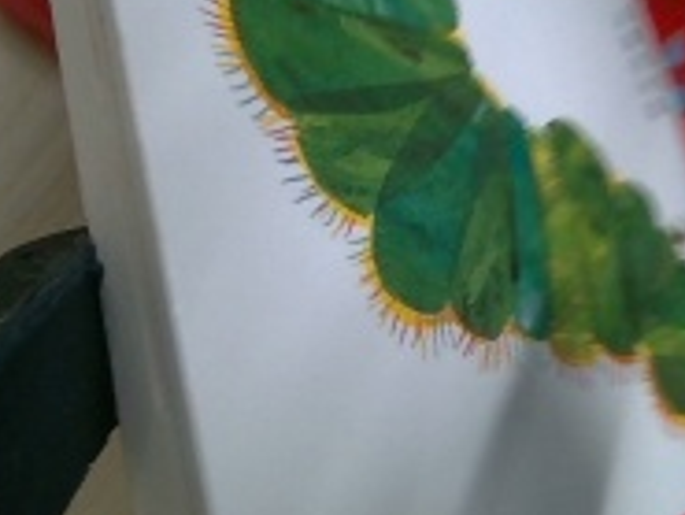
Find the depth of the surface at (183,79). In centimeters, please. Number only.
8.5
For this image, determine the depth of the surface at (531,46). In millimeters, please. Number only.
141
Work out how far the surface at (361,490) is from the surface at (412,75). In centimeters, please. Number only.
6.3
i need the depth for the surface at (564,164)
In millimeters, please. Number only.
137
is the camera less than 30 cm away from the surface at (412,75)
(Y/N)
Y
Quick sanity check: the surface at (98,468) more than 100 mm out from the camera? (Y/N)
Y
